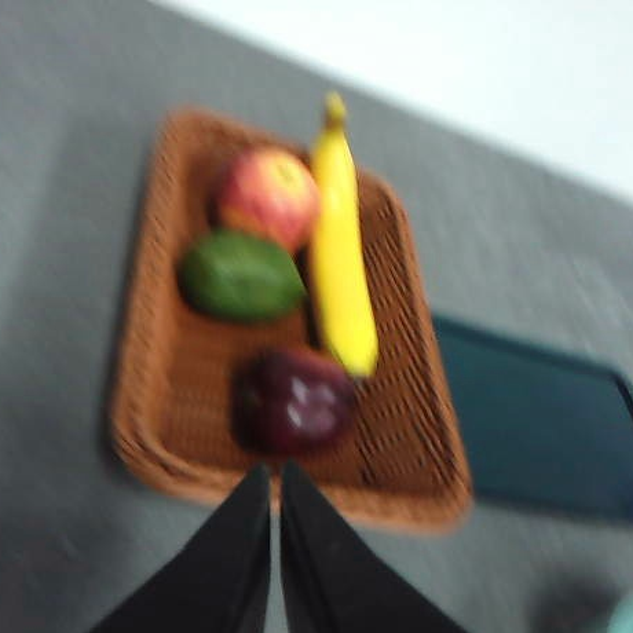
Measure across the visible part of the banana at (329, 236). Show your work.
True size ≈ 3.5 cm
Edge pixels: (311, 239), (359, 233)
Size in pixels = √((359 − 311)² + (239 − 233)²) = 48 px
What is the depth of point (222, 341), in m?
0.396
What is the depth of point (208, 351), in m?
0.387
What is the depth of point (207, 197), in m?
0.457
